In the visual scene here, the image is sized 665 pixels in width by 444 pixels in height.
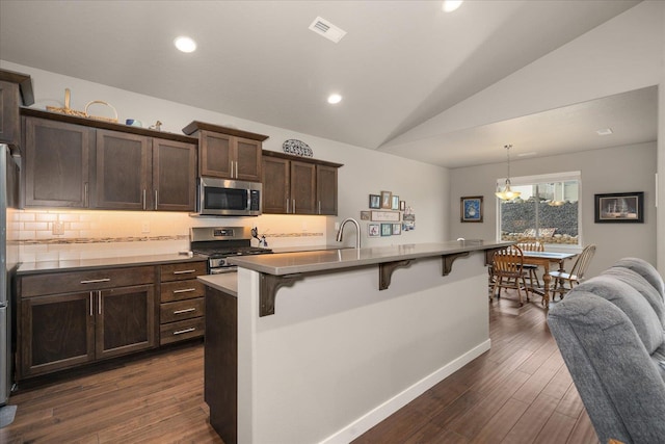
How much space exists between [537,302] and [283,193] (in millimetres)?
4320

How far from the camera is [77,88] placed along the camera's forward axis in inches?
118

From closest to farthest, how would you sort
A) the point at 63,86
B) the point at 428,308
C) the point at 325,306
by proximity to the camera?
the point at 325,306
the point at 428,308
the point at 63,86

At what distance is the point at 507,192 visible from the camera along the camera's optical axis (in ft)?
17.2

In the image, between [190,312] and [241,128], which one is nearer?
[190,312]

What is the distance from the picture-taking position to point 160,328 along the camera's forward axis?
2939 mm

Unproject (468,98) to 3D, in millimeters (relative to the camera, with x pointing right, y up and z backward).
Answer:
(1939, 1768, -4477)

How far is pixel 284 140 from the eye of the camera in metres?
4.56

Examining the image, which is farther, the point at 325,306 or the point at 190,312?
the point at 190,312

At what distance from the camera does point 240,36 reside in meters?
2.90

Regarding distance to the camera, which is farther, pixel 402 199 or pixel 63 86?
pixel 402 199

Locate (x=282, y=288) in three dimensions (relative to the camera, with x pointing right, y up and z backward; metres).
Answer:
(-0.25, -0.33, -1.53)

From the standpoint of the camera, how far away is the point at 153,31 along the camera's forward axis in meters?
2.66

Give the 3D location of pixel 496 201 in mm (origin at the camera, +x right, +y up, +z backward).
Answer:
(3602, 457, -6891)

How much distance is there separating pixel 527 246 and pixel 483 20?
4.32 metres

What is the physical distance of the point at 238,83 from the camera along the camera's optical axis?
3.50 m

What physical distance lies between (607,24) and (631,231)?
11.6 feet

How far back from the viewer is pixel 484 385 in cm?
243

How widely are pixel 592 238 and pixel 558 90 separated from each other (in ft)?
10.7

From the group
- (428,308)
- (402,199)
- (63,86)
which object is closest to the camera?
(428,308)

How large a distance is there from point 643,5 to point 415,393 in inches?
171

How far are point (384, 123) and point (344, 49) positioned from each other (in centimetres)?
173

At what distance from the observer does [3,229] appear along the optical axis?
6.82 ft
